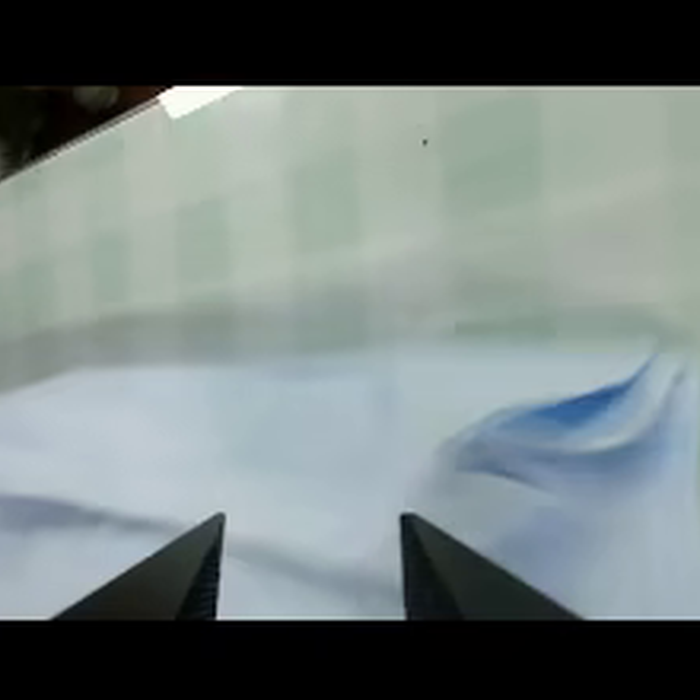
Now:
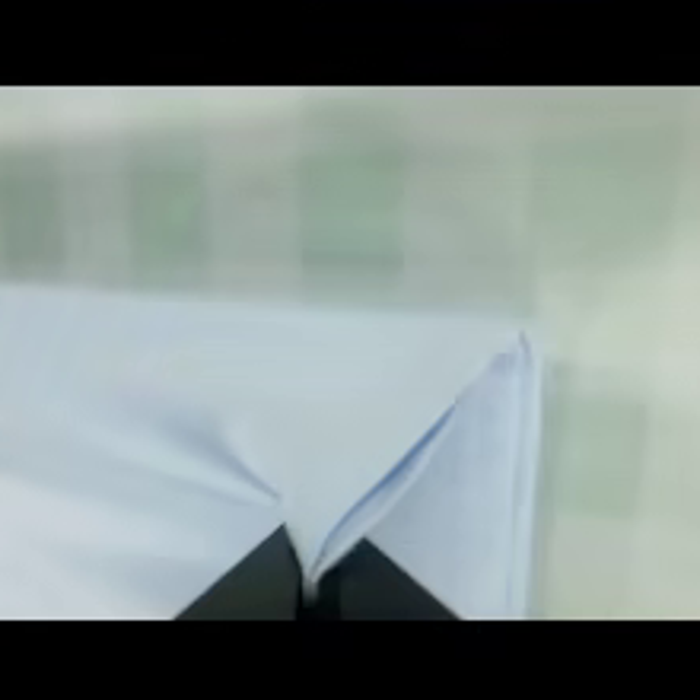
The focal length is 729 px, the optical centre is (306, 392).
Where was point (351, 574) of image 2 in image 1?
on the gripper
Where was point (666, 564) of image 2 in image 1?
out of view
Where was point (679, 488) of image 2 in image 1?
out of view
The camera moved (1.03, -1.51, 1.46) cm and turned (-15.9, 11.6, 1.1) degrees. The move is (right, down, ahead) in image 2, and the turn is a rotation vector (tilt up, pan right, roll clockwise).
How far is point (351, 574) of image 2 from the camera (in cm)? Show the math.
Same point in image 1: it moves with the camera, so can't triangulate
Estimated depth ≈ 15.2 cm
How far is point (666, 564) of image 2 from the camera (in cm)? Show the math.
Same point in image 1: out of view, so can't triangulate
Estimated depth ≈ 22.5 cm
